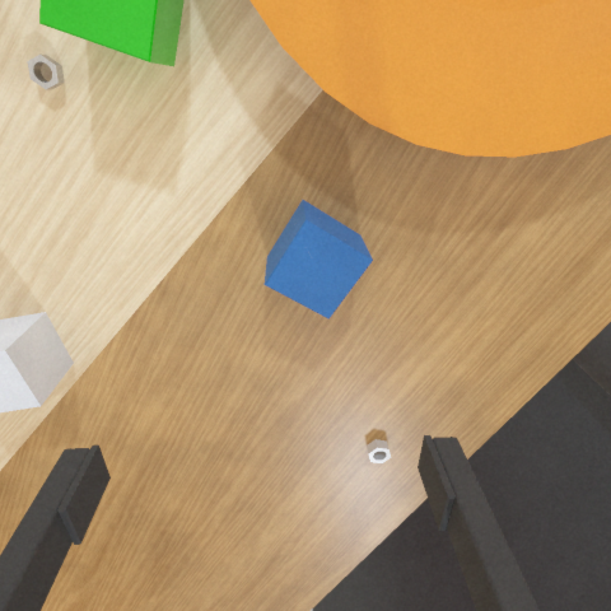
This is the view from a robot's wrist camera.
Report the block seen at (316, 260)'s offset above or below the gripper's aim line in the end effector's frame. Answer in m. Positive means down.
-0.050

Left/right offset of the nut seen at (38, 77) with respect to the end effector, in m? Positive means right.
-0.081

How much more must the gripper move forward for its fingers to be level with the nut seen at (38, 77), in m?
0.078

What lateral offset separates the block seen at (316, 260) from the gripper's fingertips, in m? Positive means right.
0.020

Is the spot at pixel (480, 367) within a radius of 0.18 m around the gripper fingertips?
yep

